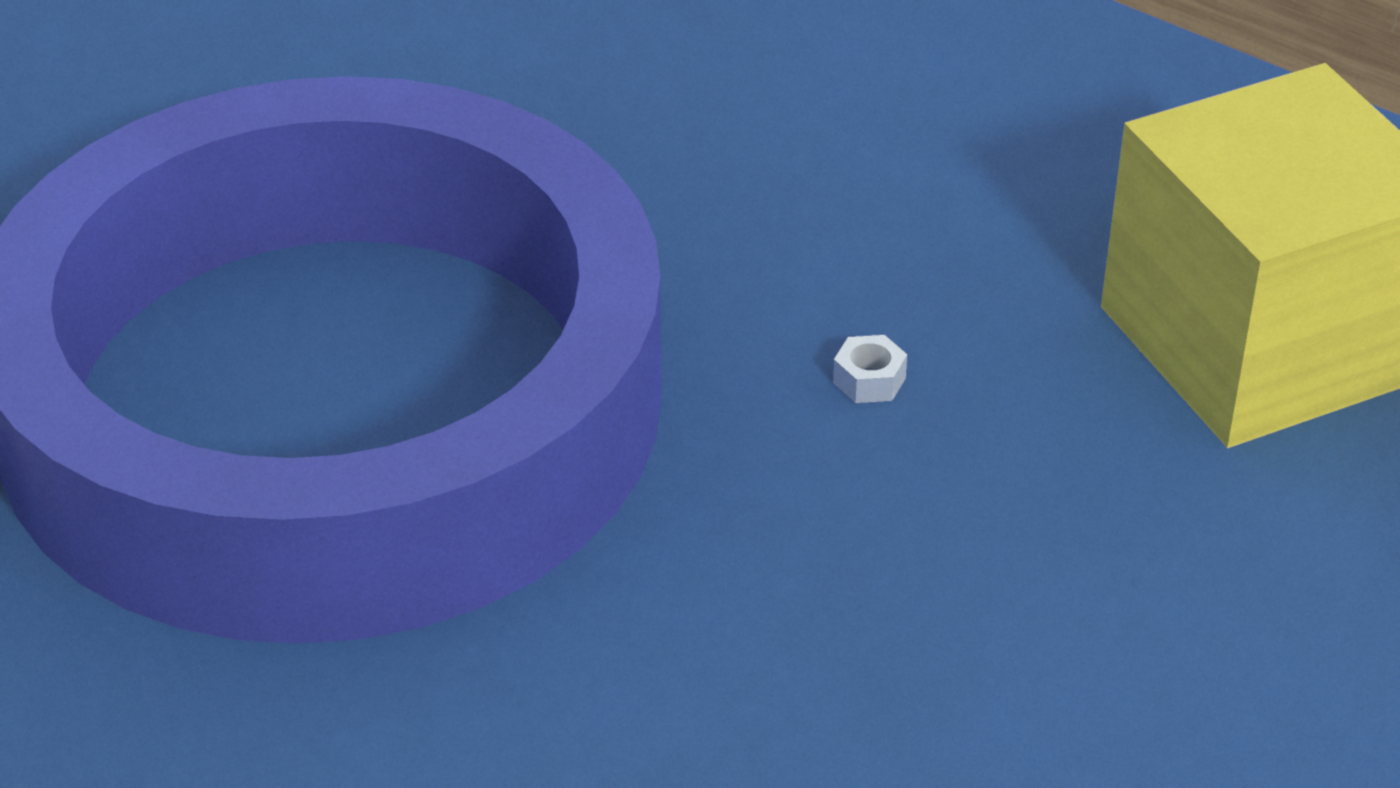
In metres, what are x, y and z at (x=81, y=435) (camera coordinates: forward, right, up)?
(0.378, -0.084, -0.006)

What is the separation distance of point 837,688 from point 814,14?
0.160m

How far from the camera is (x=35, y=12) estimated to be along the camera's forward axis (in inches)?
19.48

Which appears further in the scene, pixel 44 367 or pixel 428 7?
pixel 428 7

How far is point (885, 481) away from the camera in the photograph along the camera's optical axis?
0.406 metres

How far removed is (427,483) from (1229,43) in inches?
24.80

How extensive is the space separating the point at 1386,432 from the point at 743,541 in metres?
0.099

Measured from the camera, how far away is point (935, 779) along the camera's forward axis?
1.195ft

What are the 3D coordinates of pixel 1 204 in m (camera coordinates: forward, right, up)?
(0.454, -0.114, 0.031)

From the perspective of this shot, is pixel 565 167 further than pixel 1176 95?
No

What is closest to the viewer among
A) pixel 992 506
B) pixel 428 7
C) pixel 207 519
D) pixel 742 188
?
pixel 207 519

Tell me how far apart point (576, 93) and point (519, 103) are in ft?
0.033

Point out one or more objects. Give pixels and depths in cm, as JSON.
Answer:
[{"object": "block", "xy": [1261, 251], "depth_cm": 38.9}]

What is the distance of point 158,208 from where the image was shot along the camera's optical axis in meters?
0.427

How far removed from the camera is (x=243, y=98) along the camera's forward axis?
43.5 centimetres

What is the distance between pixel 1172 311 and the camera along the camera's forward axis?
41.4cm

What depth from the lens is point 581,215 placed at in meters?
0.413

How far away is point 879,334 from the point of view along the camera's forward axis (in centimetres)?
43.0
